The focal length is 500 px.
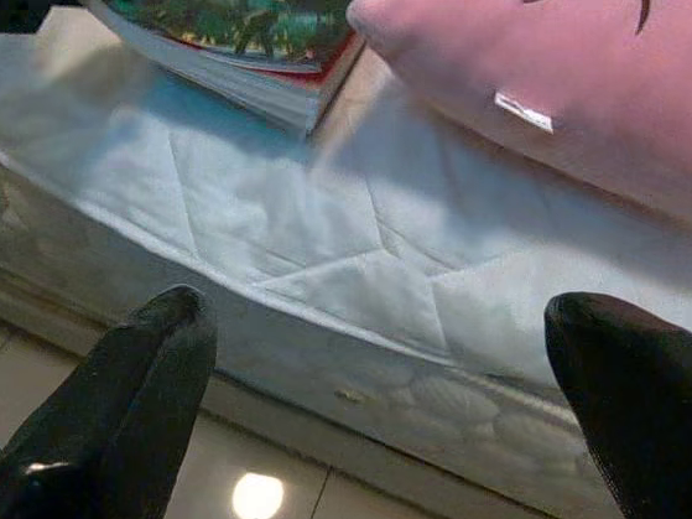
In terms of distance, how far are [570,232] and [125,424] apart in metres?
0.293

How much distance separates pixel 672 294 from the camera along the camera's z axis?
0.974 ft

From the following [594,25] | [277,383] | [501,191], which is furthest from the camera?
[277,383]

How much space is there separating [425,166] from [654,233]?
0.465ft

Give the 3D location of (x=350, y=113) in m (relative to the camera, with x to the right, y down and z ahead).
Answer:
(0.003, -0.092, 0.321)

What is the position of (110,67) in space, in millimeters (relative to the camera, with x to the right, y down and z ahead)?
(-152, -124, 325)

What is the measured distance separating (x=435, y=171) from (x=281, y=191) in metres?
0.095

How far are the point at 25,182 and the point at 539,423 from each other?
394mm

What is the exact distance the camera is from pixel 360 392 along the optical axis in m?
0.426

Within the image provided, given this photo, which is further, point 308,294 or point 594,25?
point 308,294

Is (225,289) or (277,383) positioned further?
(277,383)

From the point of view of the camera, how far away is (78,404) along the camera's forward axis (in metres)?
0.062

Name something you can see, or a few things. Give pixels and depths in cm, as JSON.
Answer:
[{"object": "pillow", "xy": [568, 57], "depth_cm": 21.1}, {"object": "book", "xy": [248, 34], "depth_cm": 26.7}]

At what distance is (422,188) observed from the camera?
1.015 feet

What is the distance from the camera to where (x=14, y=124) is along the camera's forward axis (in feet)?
1.074

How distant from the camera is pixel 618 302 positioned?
90mm

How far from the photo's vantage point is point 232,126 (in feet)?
1.030

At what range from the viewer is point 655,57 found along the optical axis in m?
0.209
